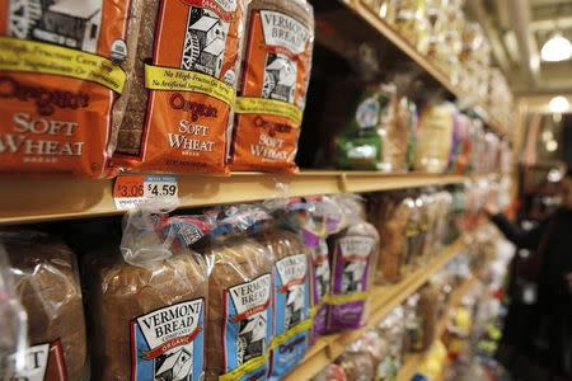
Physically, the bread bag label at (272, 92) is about 14.4 centimetres in length.
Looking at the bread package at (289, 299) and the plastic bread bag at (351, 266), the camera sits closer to the bread package.
